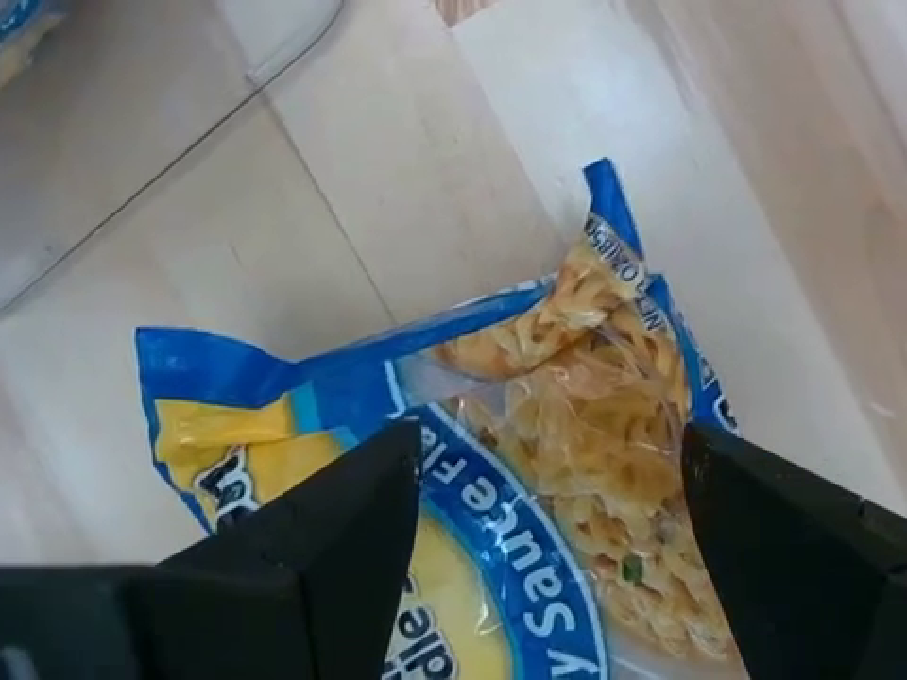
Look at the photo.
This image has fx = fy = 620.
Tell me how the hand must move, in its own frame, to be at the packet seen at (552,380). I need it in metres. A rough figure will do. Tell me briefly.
Should be 0.00 m left, 0.01 m up and 0.01 m forward.
